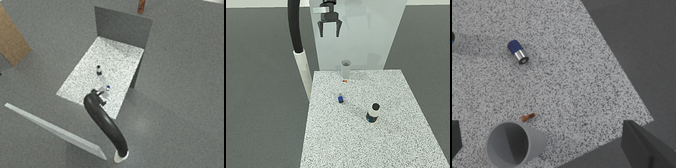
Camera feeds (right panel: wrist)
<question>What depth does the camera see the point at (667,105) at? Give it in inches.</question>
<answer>47.4</answer>
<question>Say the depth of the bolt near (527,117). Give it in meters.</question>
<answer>0.381</answer>
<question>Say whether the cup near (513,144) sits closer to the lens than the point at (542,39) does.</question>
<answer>yep</answer>
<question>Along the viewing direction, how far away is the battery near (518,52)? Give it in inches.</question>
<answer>15.9</answer>
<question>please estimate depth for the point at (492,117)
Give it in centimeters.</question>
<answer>40.7</answer>
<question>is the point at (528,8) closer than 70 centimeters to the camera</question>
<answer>yep</answer>
